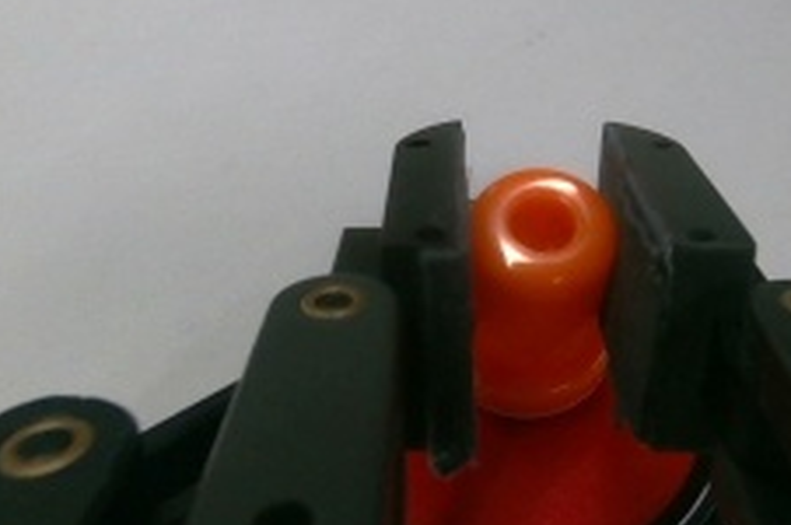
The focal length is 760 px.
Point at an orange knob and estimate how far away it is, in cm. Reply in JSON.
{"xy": [544, 222], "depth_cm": 9.6}
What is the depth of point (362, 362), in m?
0.062
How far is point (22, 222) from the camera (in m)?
0.138
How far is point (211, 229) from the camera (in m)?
0.139
